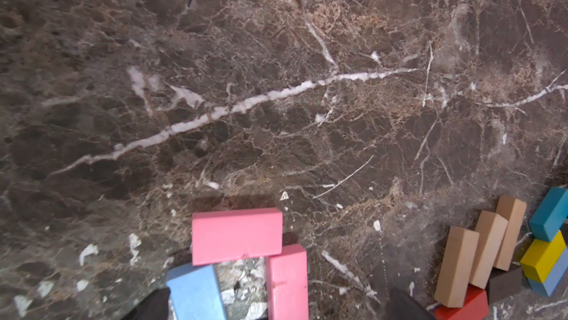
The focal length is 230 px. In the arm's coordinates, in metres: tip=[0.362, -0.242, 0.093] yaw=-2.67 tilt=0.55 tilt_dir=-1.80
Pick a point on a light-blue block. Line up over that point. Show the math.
Light-blue block: pixel (192, 282)
Spot straight below the gripper: (245, 248)
Offset right in the image ≈ -0.034 m
Offset up in the image ≈ -0.016 m
Image right, in the arm's axes = (cos(yaw), sin(yaw)) = (cos(-2.67), sin(-2.67)) = (-0.891, -0.454)
Image up, in the arm's axes = (-sin(yaw), cos(yaw)) = (0.454, -0.891)
Move = offset right * image right + offset up * image up = -0.034 * (-0.891, -0.454) + (-0.016) * (0.454, -0.891) = (0.023, 0.030) m
Goal = tip + move = (0.362, -0.242) + (0.023, 0.030) = (0.385, -0.212) m
Distance to move = sqrt(0.023^2 + 0.030^2) = 0.038 m
Lined up before the move (within 0.02 m)? 0.038 >= 0.02, so no
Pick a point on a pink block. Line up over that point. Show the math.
Pink block: pixel (232, 235)
Spot straight below the gripper: (245, 248)
Offset right in the image ≈ -0.008 m
Offset up in the image ≈ 0.010 m
Image right, in the arm's axes = (cos(yaw), sin(yaw)) = (cos(-2.67), sin(-2.67)) = (-0.891, -0.454)
Image up, in the arm's axes = (-sin(yaw), cos(yaw)) = (0.454, -0.891)
Move = offset right * image right + offset up * image up = -0.008 * (-0.891, -0.454) + 0.010 * (0.454, -0.891) = (0.012, -0.005) m
Goal = tip + move = (0.362, -0.242) + (0.012, -0.005) = (0.374, -0.247) m
Distance to move = sqrt(0.012^2 + (-0.005)^2) = 0.013 m
Lined up before the move (within 0.02 m)? 0.013 < 0.02, so yes
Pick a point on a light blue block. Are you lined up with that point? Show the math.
Light blue block: pixel (548, 219)
Spot straight below the gripper: (245, 248)
Offset right in the image ≈ 0.362 m
Offset up in the image ≈ -0.013 m (as if seen from straight overhead; perspective puts the point's pixel above the landing spot)
Image right, in the arm's axes = (cos(yaw), sin(yaw)) = (cos(-2.67), sin(-2.67)) = (-0.891, -0.454)
Image up, in the arm's axes = (-sin(yaw), cos(yaw)) = (0.454, -0.891)
Move = offset right * image right + offset up * image up = 0.362 * (-0.891, -0.454) + (-0.013) * (0.454, -0.891) = (-0.328, -0.153) m
Goal = tip + move = (0.362, -0.242) + (-0.328, -0.153) = (0.034, -0.395) m
Distance to move = sqrt((-0.328)^2 + (-0.153)^2) = 0.362 m
Lined up (within 0.02 m)? 0.362 >= 0.02, so no
